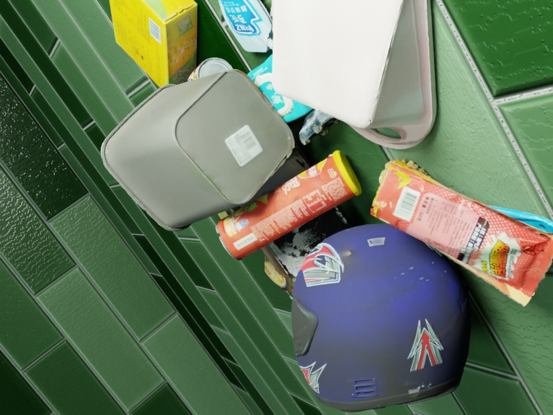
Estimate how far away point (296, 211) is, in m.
1.04
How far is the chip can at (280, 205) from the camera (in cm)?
98.2
